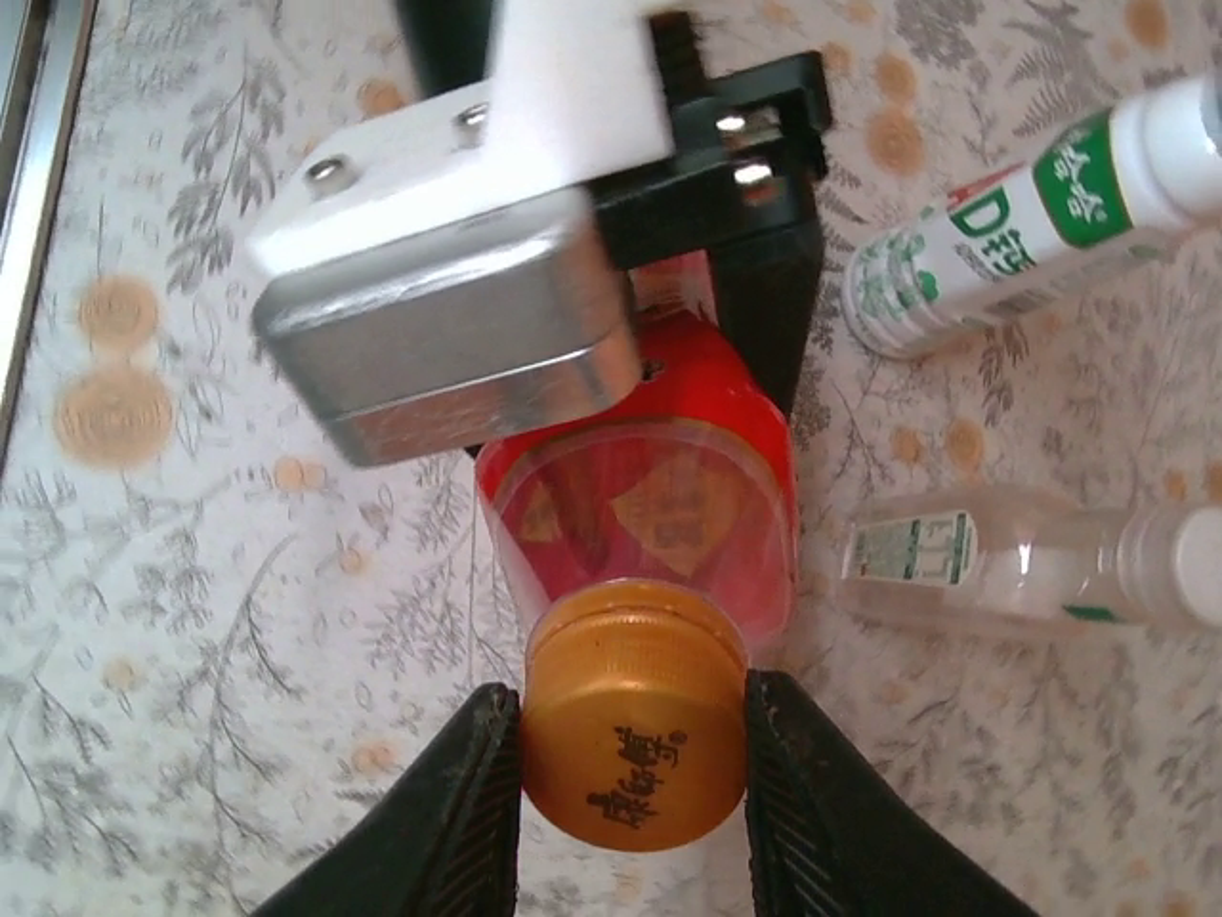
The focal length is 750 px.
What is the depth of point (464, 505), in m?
0.317
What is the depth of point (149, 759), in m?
0.269
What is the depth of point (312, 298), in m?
0.081
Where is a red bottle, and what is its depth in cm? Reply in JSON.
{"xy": [659, 507], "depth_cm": 11.6}
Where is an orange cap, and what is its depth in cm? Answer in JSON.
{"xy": [631, 742], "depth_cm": 9.0}
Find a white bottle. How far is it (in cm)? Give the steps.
Pixel: (1012, 220)
Opposite edges: (1016, 166), (1069, 287)
Apparent size = √((1069 - 1016)² + (287 - 166)²) = 132 px
Actual size ≈ 5.2 cm
Distance = focal length · actual size / apparent size = 750 · 5.2 / 132 = 29.5 cm
